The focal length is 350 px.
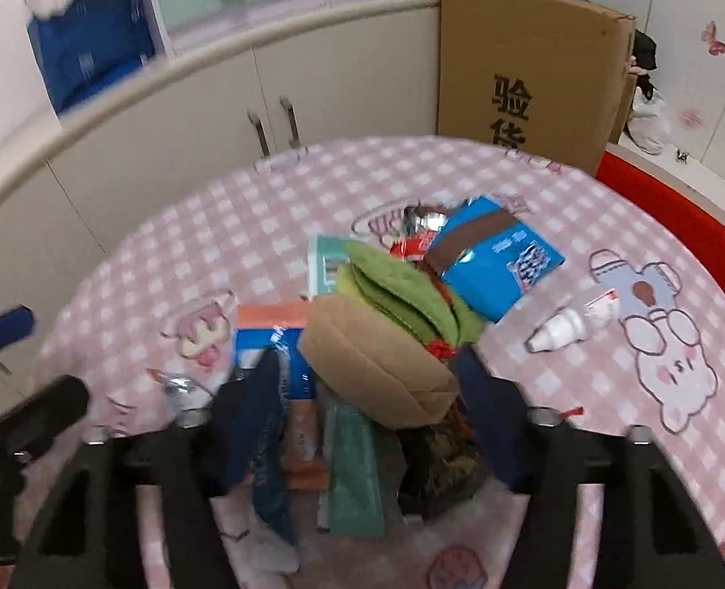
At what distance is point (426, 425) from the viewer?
0.136m

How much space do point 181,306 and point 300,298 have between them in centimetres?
8.3

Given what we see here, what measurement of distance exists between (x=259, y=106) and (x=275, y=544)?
2.046ft

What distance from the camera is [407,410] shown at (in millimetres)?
123

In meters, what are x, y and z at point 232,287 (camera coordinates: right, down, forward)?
(-0.083, -0.004, 0.213)

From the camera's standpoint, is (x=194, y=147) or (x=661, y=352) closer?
(x=661, y=352)

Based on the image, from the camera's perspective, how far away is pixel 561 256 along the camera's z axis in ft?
0.621

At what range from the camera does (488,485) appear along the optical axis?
0.439 ft

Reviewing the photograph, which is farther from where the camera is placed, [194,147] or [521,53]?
[521,53]

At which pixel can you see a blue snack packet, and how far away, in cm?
(503, 264), 15.9 cm

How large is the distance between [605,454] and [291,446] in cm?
12.3

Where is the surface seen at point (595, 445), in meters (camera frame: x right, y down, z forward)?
(0.056, 0.039, 0.065)

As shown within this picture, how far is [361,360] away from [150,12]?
0.686 meters

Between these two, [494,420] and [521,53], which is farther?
[521,53]

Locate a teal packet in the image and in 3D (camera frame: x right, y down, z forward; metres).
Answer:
(355, 478), at (-0.003, 0.079, 0.134)

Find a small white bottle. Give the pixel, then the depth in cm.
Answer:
(572, 323), 15.8 cm

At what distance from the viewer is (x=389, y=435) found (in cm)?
15.2

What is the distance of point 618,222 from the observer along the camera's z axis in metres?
0.216

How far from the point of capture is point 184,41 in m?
0.441

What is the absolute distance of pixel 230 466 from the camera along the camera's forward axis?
0.071 metres
